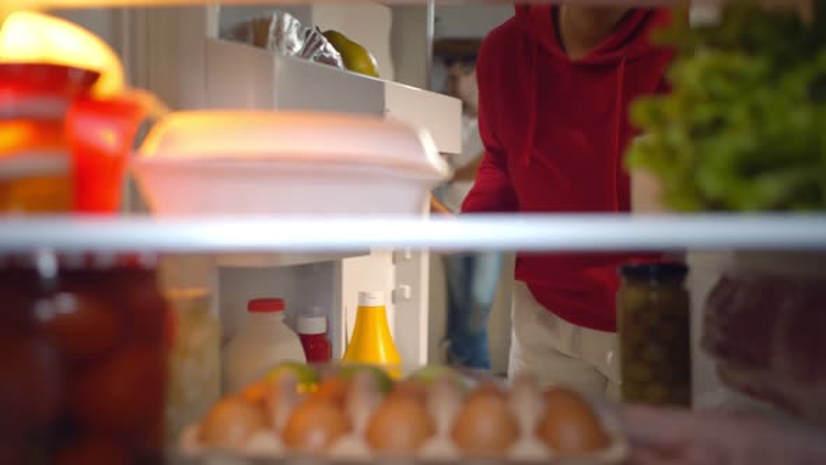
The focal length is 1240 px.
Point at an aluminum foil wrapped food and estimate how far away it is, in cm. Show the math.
Pixel: (286, 38)
Edges: (238, 24), (340, 55)
Span in the image = sqrt((340 - 238)**2 + (55 - 24)**2) = 107 px
Actual span ~ 12.5 cm
Distance from the camera = focal length * actual span / span in the image = 1240 * 12.5 / 107 = 144.9 cm
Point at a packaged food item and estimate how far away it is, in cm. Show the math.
Pixel: (192, 359)
Edges: (172, 443), (196, 289)
Span in the image = sqrt((196 - 172)**2 + (443 - 289)**2) = 156 px
Actual span ~ 13.7 cm
Distance from the camera = focal length * actual span / span in the image = 1240 * 13.7 / 156 = 108.9 cm
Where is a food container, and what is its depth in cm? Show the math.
Pixel: (284, 164)
Edges: (133, 161), (447, 167)
Span in the image = sqrt((447 - 133)**2 + (167 - 161)**2) = 314 px
Actual span ~ 23.9 cm
Distance from the camera = focal length * actual span / span in the image = 1240 * 23.9 / 314 = 94.4 cm
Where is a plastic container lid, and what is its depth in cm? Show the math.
Pixel: (294, 139)
Edges: (151, 130), (437, 150)
Span in the image = sqrt((437 - 151)**2 + (150 - 130)**2) = 287 px
Actual span ~ 21.8 cm
Distance from the camera = focal length * actual span / span in the image = 1240 * 21.8 / 287 = 94.2 cm
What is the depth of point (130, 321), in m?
0.921
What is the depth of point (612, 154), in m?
1.515
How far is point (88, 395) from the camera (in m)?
0.900
